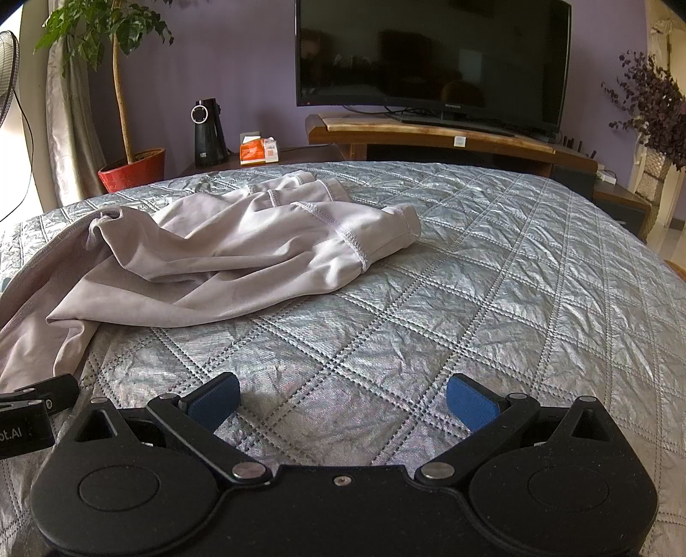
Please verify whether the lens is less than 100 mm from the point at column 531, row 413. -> yes
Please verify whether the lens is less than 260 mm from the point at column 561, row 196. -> no
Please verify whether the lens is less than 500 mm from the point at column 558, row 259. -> yes
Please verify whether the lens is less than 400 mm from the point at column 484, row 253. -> yes
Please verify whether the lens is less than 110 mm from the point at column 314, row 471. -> yes
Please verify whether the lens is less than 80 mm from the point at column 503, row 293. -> no
